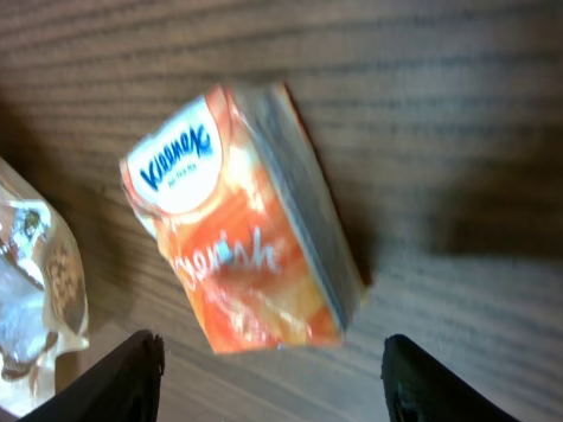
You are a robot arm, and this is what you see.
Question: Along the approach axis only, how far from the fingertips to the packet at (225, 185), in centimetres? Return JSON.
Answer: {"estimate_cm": 2.3}

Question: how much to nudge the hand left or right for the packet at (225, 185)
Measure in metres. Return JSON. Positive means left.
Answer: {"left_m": 0.014}

